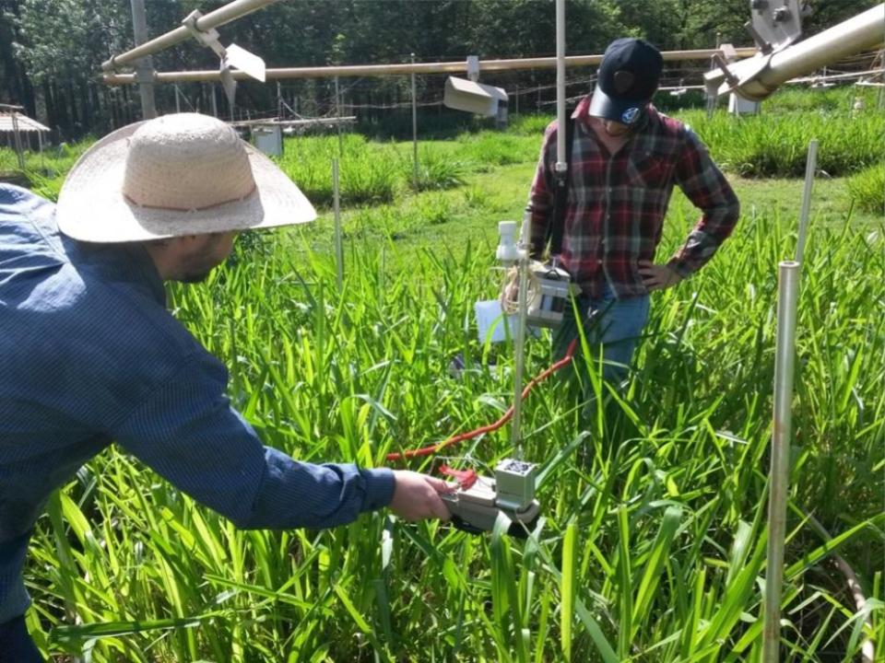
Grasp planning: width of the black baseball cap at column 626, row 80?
0.20m
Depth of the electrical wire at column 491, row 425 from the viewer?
3.70m
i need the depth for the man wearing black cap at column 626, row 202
4.58m
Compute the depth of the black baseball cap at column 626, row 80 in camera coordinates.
4.30m
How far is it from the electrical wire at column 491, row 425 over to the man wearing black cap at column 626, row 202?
1.24m
